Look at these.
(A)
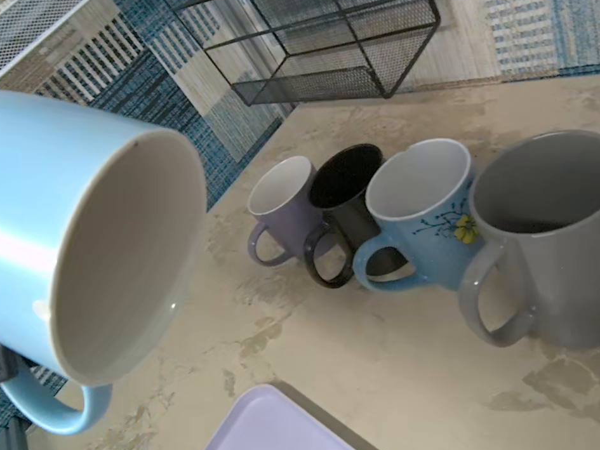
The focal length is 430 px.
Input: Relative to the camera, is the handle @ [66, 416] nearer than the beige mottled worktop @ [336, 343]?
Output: Yes.
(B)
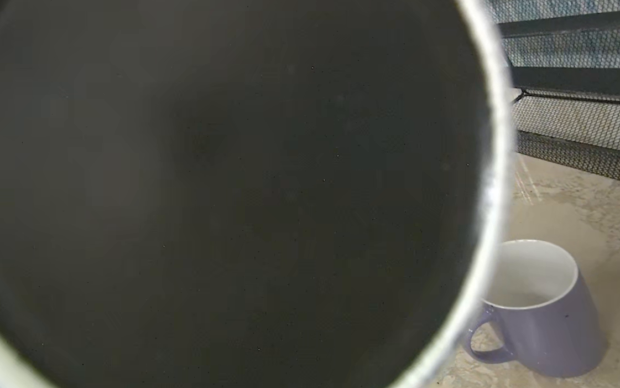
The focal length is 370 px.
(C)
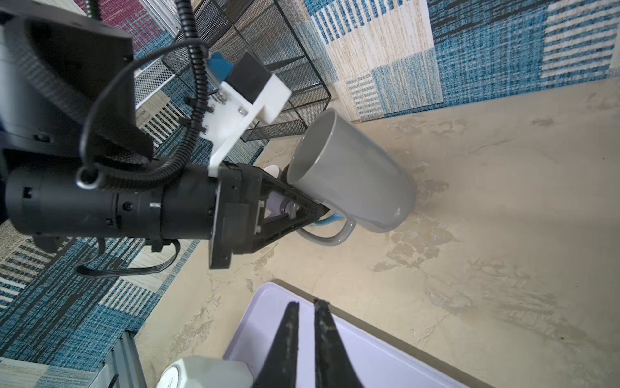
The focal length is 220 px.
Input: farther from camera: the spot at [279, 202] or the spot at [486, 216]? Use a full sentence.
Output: For the spot at [279, 202] versus the spot at [486, 216], the deeper object is the spot at [486, 216].
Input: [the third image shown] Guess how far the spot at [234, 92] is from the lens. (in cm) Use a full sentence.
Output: The range from the camera to the spot at [234, 92] is 16.4 centimetres.
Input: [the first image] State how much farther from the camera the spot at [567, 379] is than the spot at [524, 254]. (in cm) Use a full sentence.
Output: Depth-wise, the spot at [567, 379] exceeds the spot at [524, 254] by 4.0 centimetres.
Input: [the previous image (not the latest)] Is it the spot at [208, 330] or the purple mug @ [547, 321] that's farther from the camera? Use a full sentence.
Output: Between the spot at [208, 330] and the purple mug @ [547, 321], the one lying at greater depth is the purple mug @ [547, 321].
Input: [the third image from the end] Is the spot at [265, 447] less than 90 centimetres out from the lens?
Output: Yes.
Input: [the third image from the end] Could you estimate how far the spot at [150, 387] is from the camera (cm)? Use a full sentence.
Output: The spot at [150, 387] has a depth from the camera of 52.6 centimetres.
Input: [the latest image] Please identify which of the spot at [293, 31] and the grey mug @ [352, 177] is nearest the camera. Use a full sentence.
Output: Of the spot at [293, 31] and the grey mug @ [352, 177], nearest the camera position is the grey mug @ [352, 177].
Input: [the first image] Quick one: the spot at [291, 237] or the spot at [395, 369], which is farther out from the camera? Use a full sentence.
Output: Given the spot at [395, 369] and the spot at [291, 237], the farther one from the lens is the spot at [291, 237].
